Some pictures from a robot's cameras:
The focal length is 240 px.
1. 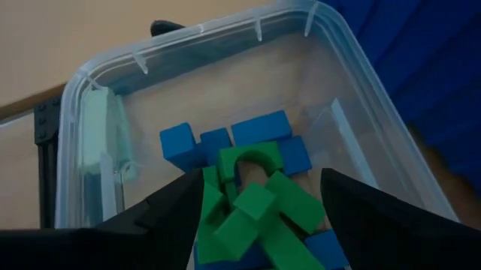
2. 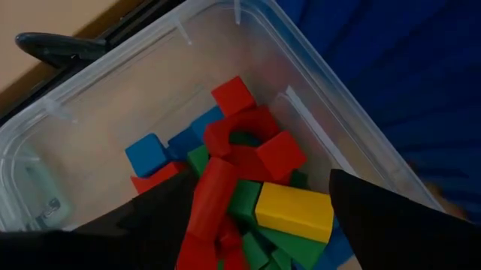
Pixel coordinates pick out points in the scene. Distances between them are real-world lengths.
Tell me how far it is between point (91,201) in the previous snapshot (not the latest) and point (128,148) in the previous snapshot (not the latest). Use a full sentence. The estimated distance from point (128,148) in the previous snapshot (not the latest) to point (91,201) in the previous snapshot (not the latest) is 15.7cm.
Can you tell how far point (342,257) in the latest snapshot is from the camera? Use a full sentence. The estimated depth of point (342,257) in the latest snapshot from the camera is 22.9cm.
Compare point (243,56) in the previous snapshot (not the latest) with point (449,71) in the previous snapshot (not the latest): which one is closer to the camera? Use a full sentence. Of point (243,56) in the previous snapshot (not the latest) and point (449,71) in the previous snapshot (not the latest), the lower depth value goes to point (449,71) in the previous snapshot (not the latest).
